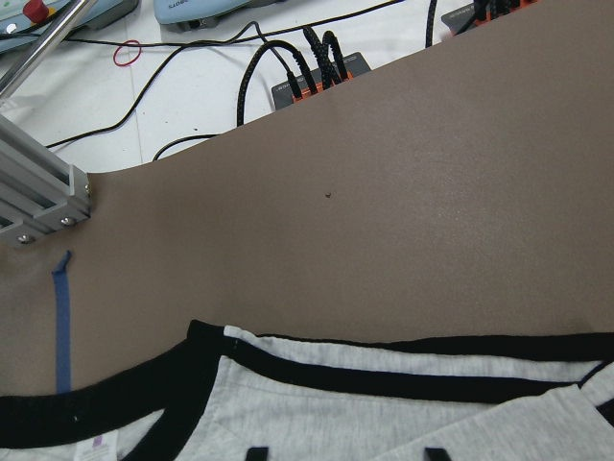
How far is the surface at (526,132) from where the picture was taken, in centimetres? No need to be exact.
Looks like 26 cm.

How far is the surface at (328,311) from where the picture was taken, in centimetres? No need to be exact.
Looks like 24 cm.

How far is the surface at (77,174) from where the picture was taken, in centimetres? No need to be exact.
Looks like 30 cm.

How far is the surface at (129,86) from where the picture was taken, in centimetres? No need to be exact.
Looks like 53 cm.

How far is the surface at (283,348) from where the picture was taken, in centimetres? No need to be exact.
Looks like 23 cm.

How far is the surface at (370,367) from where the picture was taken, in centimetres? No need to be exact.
Looks like 22 cm.

